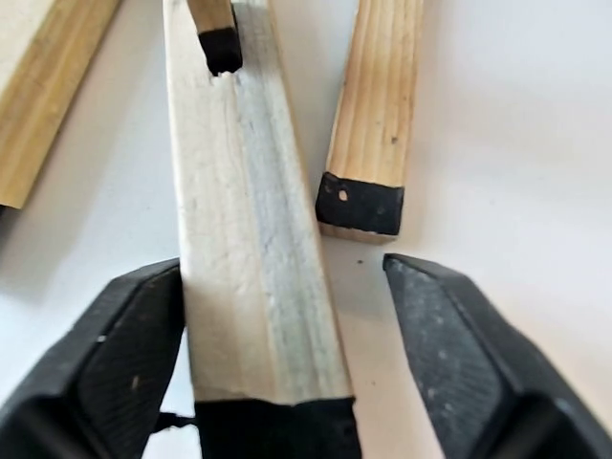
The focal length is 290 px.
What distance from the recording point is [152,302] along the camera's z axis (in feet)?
0.234

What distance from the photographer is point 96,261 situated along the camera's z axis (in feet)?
0.342

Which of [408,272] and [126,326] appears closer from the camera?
[126,326]

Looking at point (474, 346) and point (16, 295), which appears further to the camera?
point (16, 295)

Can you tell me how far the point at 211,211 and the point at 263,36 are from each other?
0.210 ft

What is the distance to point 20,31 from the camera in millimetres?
103

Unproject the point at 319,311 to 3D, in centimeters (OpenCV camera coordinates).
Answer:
(0.5, 1.7, 7.7)

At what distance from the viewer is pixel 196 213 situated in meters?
0.086

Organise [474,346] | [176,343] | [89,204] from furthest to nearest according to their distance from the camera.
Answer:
[89,204] > [176,343] > [474,346]

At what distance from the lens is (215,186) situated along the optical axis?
88 mm

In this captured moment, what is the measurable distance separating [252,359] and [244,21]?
0.361ft

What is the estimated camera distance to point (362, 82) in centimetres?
10.9

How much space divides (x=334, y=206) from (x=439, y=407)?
0.209 ft

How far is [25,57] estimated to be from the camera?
0.101 metres

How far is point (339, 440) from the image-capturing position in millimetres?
69

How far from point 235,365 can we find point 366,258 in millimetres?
58

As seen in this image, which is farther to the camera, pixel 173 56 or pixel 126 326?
pixel 173 56

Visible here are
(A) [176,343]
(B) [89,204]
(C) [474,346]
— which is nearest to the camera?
(C) [474,346]

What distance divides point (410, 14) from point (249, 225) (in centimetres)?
11.0

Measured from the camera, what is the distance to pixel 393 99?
4.21 inches

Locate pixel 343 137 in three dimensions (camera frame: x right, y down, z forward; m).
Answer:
(0.015, -0.039, 0.104)

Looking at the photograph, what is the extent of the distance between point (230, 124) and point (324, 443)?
92mm

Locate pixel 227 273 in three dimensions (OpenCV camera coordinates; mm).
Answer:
(-21, 8, 80)
